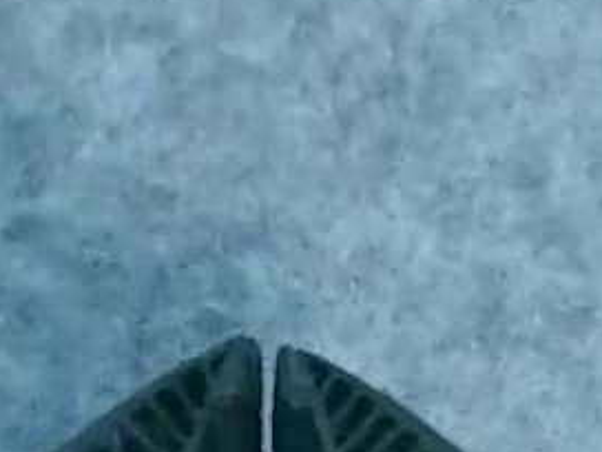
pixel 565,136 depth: 14.2 centimetres
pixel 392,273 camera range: 13.9 centimetres
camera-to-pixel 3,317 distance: 13.8 centimetres
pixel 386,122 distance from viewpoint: 14.1 centimetres
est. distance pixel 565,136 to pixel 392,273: 3.2 centimetres
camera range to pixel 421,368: 13.8 centimetres
